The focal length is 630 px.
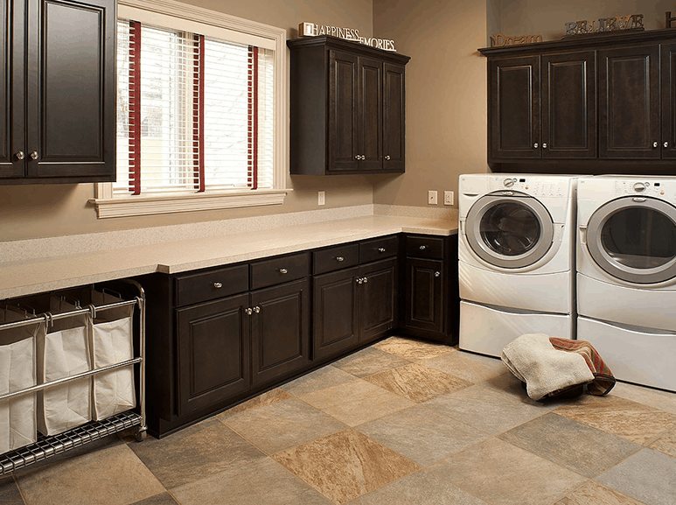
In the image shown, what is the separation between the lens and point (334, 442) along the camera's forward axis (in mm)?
3023

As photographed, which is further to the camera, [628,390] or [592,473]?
[628,390]

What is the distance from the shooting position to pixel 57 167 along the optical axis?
277 cm

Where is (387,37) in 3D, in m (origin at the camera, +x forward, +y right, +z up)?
(5.24, 0.41, 1.78)

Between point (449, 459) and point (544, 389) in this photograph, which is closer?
point (449, 459)

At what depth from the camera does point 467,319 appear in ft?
14.5

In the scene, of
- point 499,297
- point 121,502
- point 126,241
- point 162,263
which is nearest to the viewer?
point 121,502

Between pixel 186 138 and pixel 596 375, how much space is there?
2.77 m

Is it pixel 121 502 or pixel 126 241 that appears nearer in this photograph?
pixel 121 502

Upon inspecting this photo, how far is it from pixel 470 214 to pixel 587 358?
1.22 metres

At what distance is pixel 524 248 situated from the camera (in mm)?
4109

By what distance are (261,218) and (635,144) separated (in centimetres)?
251

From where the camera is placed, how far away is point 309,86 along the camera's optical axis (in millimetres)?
4445

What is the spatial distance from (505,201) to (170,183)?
2.13m

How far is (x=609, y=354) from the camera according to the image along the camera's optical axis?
12.6 feet

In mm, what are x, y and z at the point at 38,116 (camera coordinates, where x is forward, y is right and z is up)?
(2676, -1265, 572)

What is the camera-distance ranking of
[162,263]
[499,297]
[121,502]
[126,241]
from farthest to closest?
[499,297] → [126,241] → [162,263] → [121,502]

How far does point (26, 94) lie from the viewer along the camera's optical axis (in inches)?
103

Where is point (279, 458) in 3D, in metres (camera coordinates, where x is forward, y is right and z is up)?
(2.87, -0.26, -0.93)

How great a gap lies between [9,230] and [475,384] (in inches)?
106

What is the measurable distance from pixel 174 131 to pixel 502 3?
274cm

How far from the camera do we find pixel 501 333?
14.0ft

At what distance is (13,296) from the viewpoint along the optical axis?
247 centimetres
